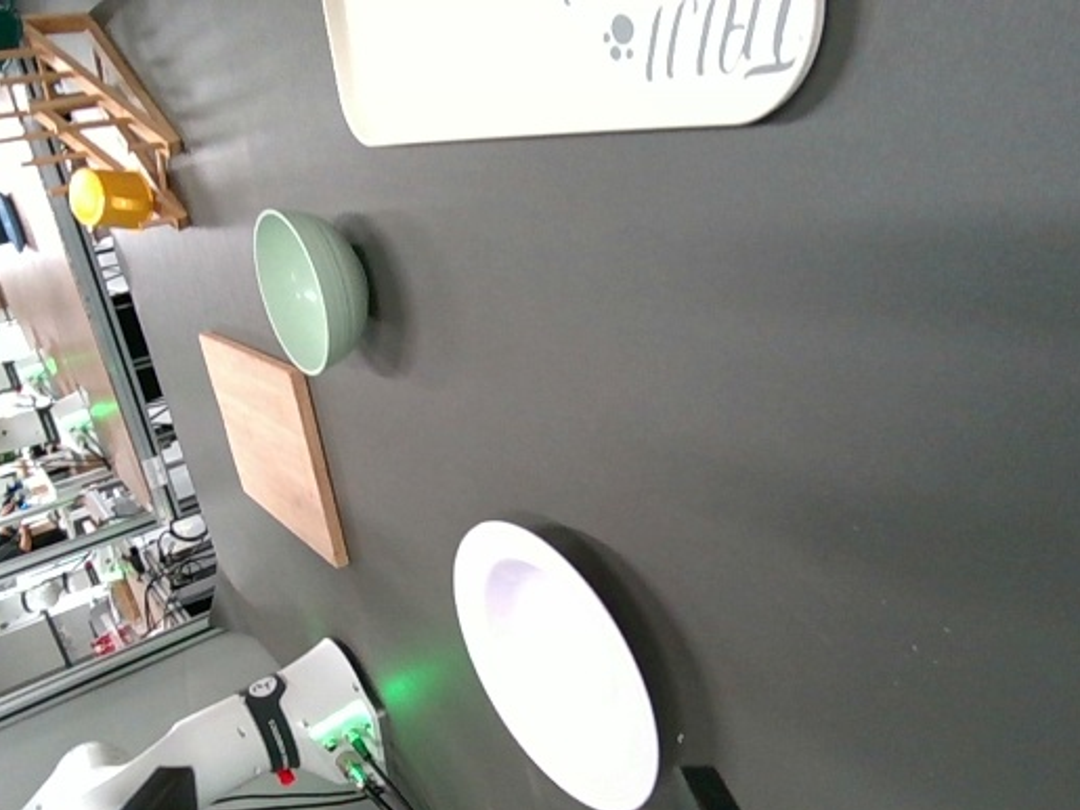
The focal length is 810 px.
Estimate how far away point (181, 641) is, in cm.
167.8
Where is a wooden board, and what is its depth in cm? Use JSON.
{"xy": [265, 399], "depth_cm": 95.9}
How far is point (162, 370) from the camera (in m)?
1.450
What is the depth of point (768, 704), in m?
0.441
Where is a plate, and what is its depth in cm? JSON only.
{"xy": [548, 651], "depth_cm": 60.6}
